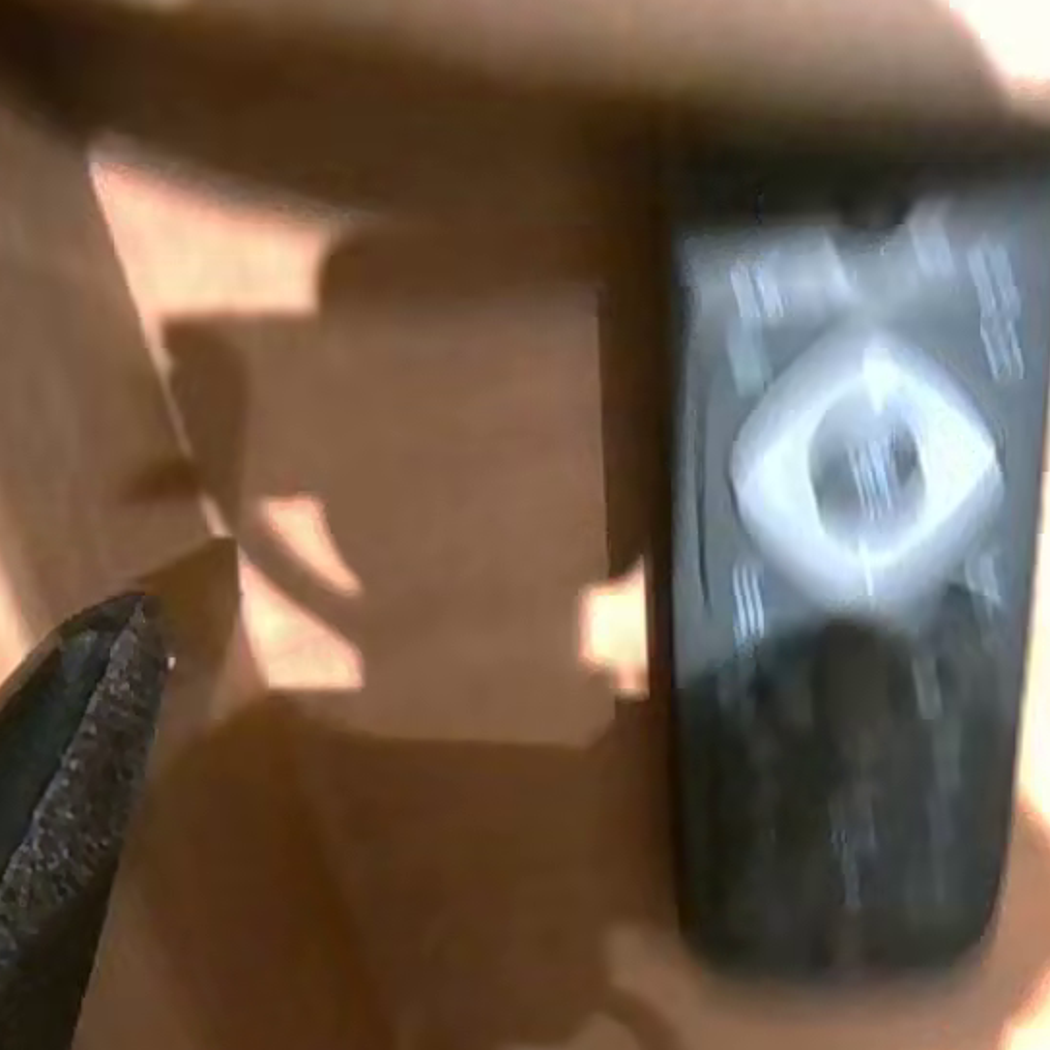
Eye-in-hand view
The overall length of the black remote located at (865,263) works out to 11.1 centimeters.
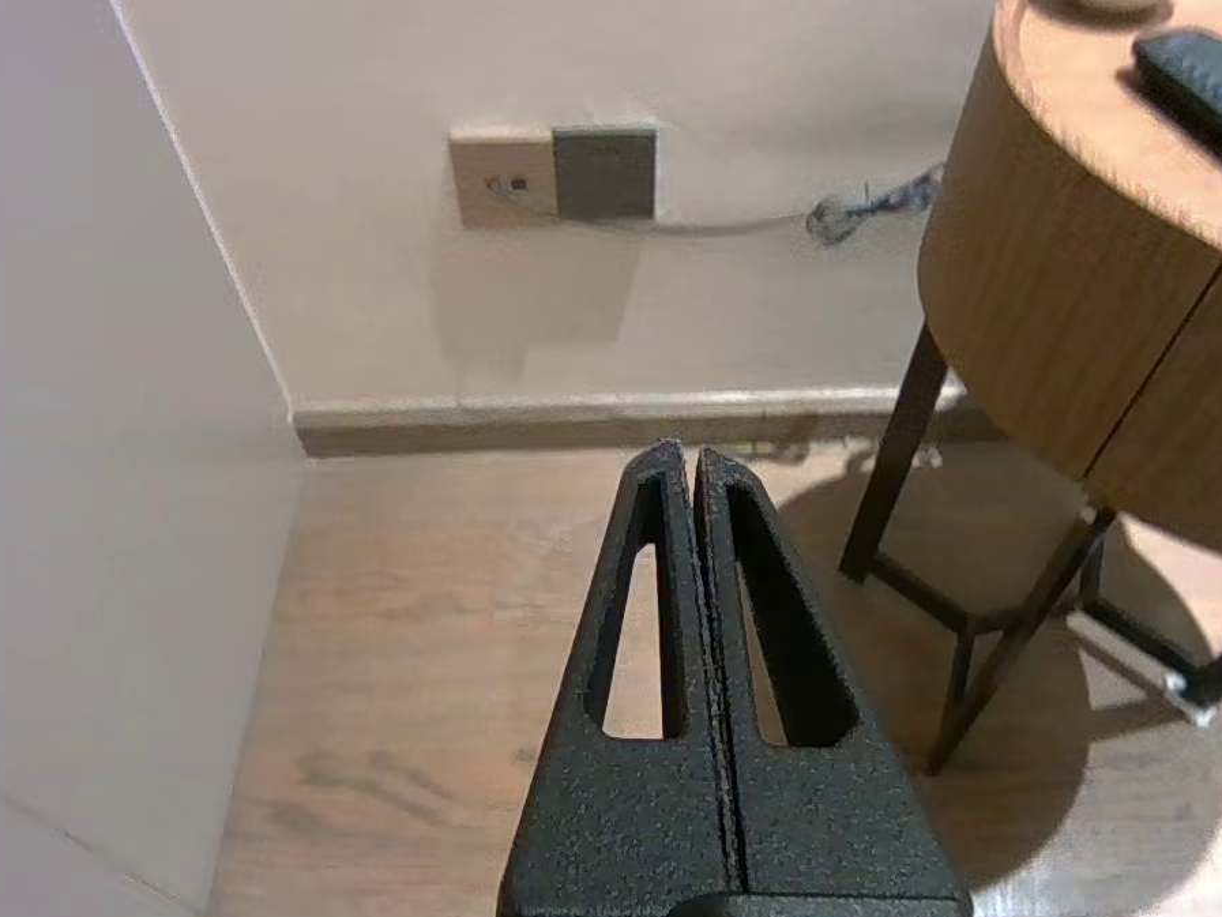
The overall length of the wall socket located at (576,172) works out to 18.9 centimeters.
